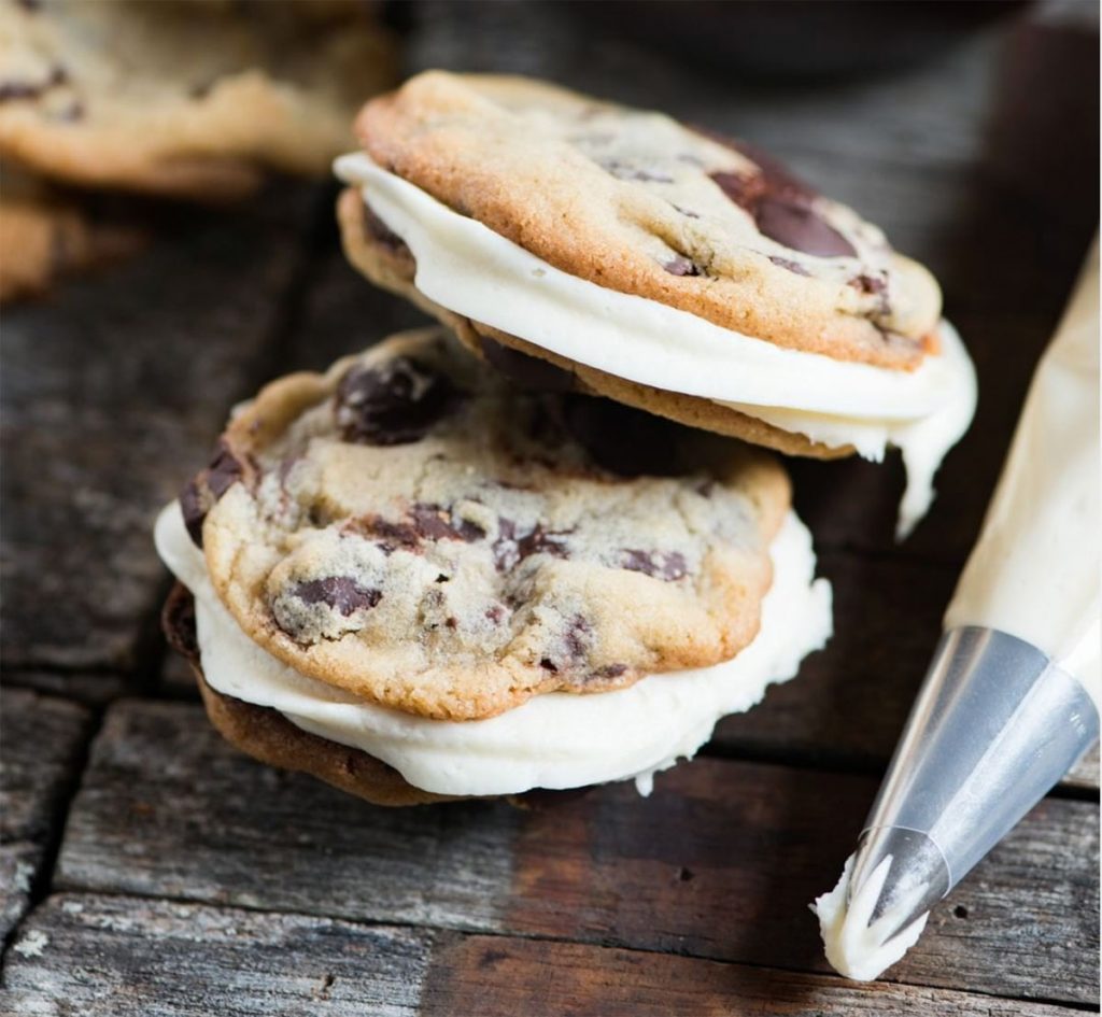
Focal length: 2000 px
[request] How far is the chocolate chip cookie sandwich at (482, 582) to the white frosting filling at (536, 723)? Answer in cm. Digits only.
[reply] 1.6
[request] Need depth of the melted chocolate piece at (779, 202) from the camera. Answer in cm. Digits only.
[reply] 23.4
[request] Compute the depth of the chocolate chip cookie sandwich at (482, 582) in camera coordinates. Answer in cm. Digits only.
[reply] 21.2
[request] Tell me how far into the scene the white frosting filling at (536, 723) sits, measured from the camera. Answer in cm. Digits only.
[reply] 20.6
[request] Give the depth of the surface at (518, 353) relative to the camera. Answer in cm. Digits only.
[reply] 21.7
[request] Depth reading at the metal piping tip at (956, 789)? Answer in cm. Digits only.
[reply] 21.2
